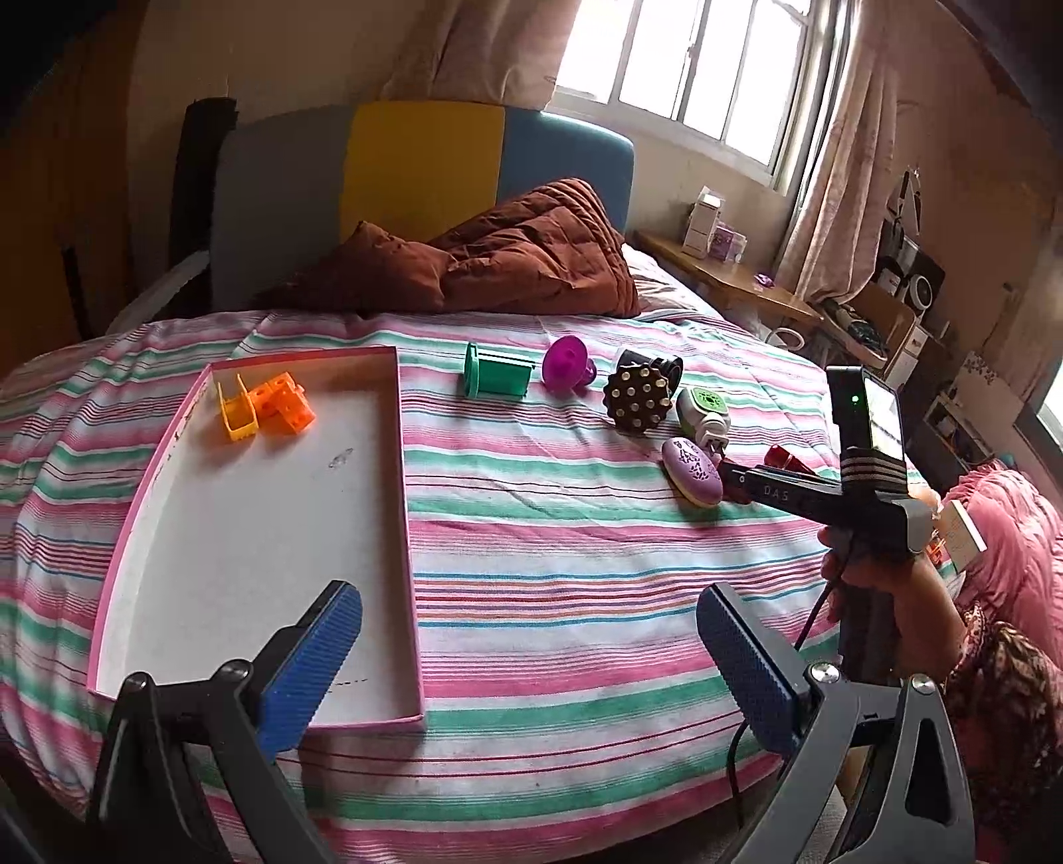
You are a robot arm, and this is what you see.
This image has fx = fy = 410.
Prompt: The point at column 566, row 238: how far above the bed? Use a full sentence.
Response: Measured up from the bed, the point at column 566, row 238 is at 3.6 inches.

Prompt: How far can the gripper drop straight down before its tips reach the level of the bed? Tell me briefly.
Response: The fingertips are 3.6 inches off the bed.

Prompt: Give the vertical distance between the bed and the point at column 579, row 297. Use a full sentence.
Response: Relative to the bed, the height of the point at column 579, row 297 is 1.2 inches.

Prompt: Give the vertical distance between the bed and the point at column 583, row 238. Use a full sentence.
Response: Relative to the bed, the height of the point at column 583, row 238 is 3.8 inches.

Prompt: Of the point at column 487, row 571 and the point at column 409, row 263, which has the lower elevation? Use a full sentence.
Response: The one that's lower is the point at column 487, row 571.

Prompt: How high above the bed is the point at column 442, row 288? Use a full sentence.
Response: Measured up from the bed, the point at column 442, row 288 is at 1.3 inches.

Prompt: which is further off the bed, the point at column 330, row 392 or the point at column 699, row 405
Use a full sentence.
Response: Of the point at column 330, row 392 and the point at column 699, row 405, the point at column 699, row 405 is higher.

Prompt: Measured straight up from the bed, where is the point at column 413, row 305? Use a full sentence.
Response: Relative to the bed, the height of the point at column 413, row 305 is 0.7 inches.

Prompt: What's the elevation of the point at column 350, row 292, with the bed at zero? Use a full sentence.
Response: The point at column 350, row 292 is 1.2 inches above the bed.

